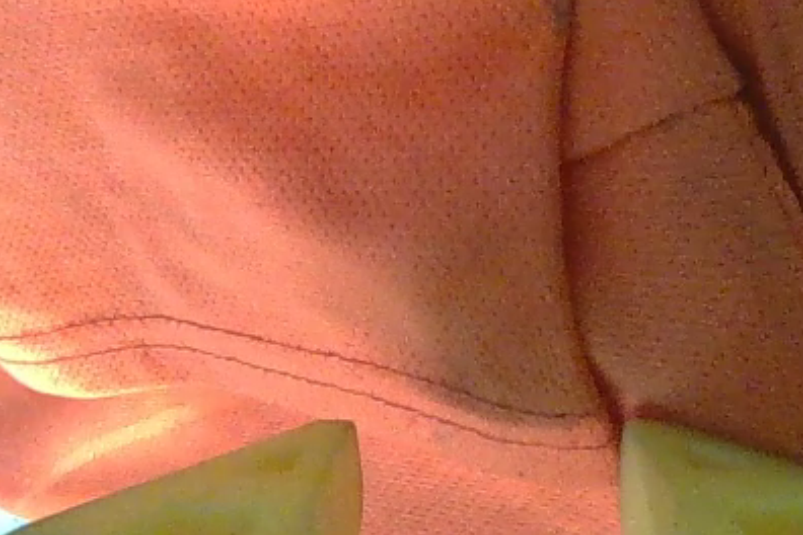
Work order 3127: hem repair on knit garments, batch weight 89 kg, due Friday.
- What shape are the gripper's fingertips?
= They look like blunt, angular wedges.
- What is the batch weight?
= 89 kg
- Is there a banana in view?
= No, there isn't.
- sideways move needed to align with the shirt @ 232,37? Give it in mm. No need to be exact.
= 32 left
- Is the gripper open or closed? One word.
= Open
